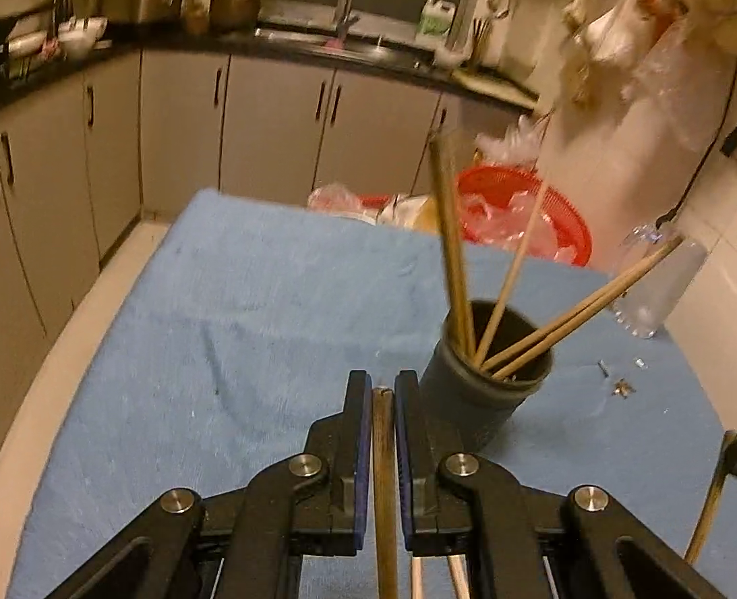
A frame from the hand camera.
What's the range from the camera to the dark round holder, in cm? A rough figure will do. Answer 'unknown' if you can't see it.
25 centimetres

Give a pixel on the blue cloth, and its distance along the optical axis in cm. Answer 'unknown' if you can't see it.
(224, 339), 34 centimetres

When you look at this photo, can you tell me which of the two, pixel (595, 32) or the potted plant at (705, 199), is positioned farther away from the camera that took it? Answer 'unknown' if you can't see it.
unknown

